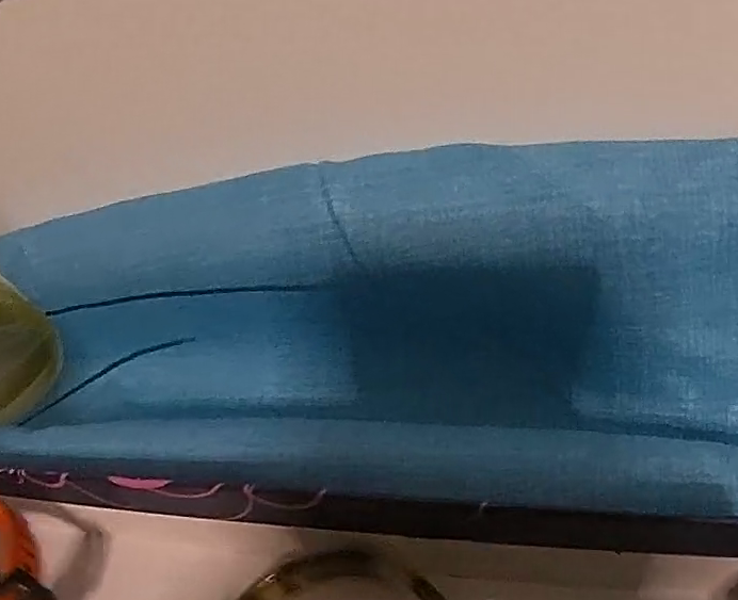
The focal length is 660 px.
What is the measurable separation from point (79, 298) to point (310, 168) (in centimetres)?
10.8

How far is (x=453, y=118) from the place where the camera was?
0.575 feet

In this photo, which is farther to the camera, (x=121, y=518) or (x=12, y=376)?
(x=12, y=376)

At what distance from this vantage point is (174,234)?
0.21m

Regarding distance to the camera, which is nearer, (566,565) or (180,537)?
(566,565)

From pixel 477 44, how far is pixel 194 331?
0.431 ft

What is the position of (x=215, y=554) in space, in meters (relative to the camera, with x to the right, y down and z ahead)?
(-0.039, 0.061, 0.151)

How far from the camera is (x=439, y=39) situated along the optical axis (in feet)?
0.53

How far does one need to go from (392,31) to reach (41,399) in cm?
23.0

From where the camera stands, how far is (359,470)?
0.453ft

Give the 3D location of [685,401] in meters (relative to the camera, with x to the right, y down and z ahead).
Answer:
(0.090, 0.026, 0.171)

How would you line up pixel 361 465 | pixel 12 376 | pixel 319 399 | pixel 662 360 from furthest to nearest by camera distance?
pixel 12 376 > pixel 319 399 > pixel 662 360 > pixel 361 465

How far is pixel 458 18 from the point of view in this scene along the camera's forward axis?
6.12 inches

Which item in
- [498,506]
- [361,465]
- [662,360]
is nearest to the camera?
[498,506]

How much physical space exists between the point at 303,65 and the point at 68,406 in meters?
0.19

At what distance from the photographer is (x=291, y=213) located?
0.627ft

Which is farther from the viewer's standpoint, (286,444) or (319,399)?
(319,399)

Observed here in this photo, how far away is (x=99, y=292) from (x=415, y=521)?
161 millimetres

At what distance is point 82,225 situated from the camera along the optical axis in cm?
23.0

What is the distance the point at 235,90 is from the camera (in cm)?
18.7

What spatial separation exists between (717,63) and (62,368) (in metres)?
0.27

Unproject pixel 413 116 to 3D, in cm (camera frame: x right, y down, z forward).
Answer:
(1.1, -5.2, 17.9)

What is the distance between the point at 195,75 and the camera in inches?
7.33
